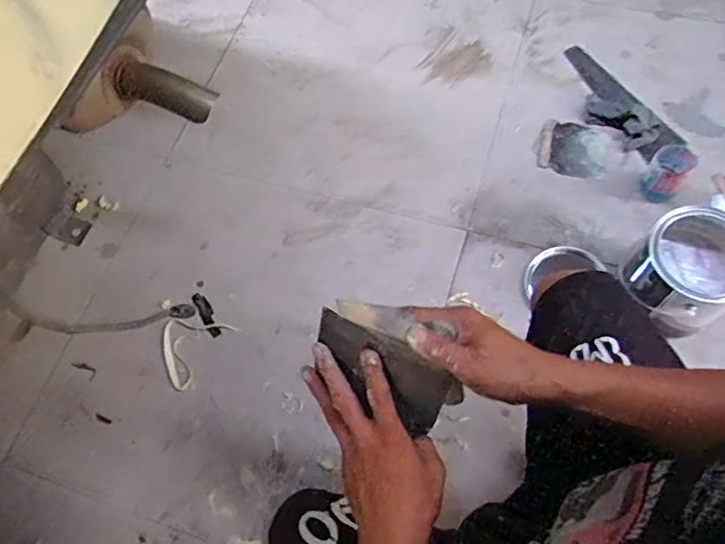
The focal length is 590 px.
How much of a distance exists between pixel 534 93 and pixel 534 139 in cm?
10.3

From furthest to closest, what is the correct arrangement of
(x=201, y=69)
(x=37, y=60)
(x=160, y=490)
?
1. (x=201, y=69)
2. (x=160, y=490)
3. (x=37, y=60)

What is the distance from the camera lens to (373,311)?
1.500 ft

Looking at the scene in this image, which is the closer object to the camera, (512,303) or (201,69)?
(512,303)

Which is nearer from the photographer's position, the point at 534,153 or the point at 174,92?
the point at 174,92

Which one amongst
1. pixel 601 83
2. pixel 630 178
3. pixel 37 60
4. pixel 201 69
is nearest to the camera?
pixel 37 60

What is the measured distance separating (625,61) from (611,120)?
15.4 cm

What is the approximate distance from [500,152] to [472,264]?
0.233 m

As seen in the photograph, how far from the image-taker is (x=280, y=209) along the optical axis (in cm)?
104.1

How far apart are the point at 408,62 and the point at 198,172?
1.522ft

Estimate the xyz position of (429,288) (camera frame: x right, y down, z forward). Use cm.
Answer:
(11.3, 2.7, 99.0)

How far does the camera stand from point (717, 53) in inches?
43.41

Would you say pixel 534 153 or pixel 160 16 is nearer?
pixel 534 153

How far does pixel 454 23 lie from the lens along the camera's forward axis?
4.115 feet

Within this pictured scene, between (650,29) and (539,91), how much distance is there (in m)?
0.269

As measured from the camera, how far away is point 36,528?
2.865 feet

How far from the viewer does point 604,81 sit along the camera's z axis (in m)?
1.114

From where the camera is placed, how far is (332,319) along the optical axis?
18.75 inches

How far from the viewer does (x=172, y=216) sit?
1.119 metres

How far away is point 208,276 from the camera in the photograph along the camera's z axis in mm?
1018

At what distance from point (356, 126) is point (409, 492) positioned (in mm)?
792

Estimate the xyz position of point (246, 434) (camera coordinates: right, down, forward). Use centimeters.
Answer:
(-17.7, 24.8, 89.7)

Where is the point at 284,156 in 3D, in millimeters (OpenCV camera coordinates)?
(-148, -221, 1122)
